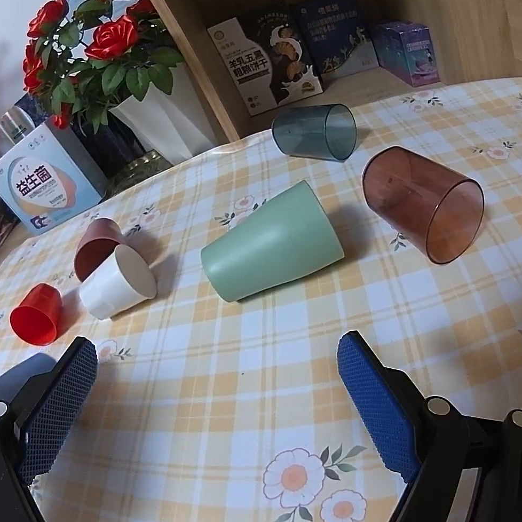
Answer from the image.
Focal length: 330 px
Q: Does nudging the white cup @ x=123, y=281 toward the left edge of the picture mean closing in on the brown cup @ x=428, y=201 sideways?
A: No
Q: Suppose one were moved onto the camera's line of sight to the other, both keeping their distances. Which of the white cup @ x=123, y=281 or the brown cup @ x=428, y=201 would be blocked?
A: The white cup
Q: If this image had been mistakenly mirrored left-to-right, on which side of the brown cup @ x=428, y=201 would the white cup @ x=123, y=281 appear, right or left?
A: Right
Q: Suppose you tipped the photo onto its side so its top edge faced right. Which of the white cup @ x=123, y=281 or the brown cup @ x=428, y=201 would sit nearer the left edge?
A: The white cup
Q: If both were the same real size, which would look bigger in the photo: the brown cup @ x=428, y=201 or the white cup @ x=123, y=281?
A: The brown cup
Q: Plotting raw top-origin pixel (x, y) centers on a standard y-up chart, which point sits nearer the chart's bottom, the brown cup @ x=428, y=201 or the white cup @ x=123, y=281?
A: The brown cup
